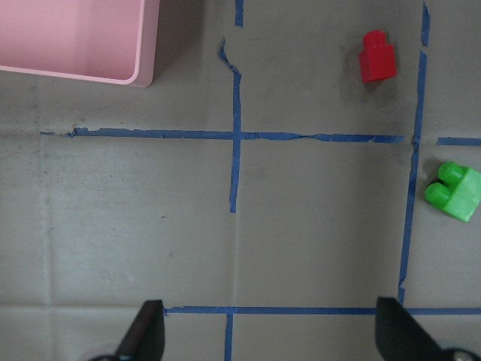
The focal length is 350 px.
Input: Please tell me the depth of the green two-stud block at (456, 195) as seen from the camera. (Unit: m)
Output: Around 0.439 m.
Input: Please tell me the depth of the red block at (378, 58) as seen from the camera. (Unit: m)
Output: Around 0.415 m.
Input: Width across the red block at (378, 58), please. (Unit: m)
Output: roughly 0.041 m
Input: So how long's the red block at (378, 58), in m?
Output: Looks like 0.060 m.
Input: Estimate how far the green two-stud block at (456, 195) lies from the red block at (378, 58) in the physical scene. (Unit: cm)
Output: Somewhere around 20.0 cm.
